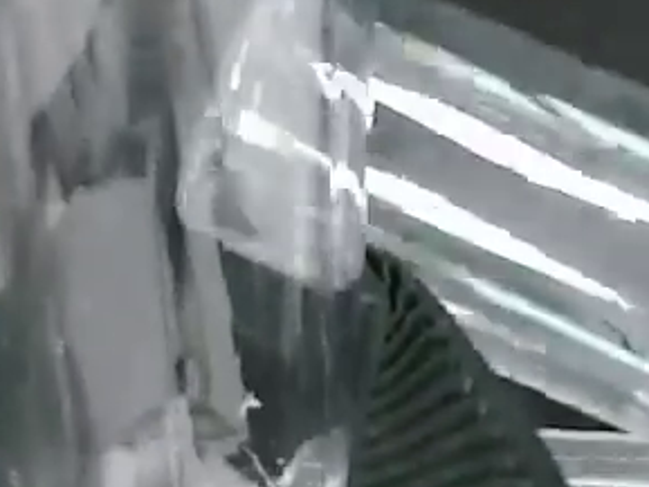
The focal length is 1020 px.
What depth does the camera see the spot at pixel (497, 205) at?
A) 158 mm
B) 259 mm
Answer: A
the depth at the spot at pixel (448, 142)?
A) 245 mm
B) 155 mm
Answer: B
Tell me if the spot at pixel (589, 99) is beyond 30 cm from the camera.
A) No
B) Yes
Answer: A
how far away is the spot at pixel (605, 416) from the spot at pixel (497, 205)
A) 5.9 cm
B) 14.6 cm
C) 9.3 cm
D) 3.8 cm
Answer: D
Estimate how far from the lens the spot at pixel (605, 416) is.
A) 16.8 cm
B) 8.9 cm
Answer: A
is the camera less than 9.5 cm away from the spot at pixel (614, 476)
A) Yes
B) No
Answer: B
